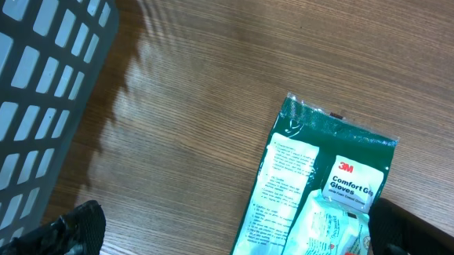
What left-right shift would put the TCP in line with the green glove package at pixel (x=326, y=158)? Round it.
0.10 meters right
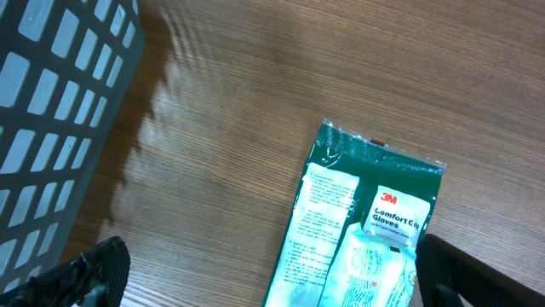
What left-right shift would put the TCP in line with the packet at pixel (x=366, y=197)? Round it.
0.09 meters right
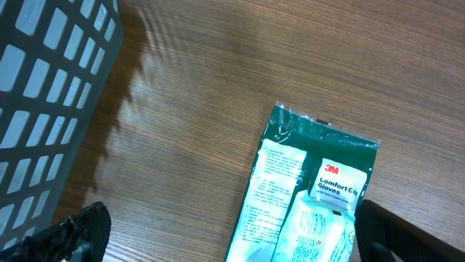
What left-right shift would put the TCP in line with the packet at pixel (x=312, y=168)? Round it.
0.09 meters right
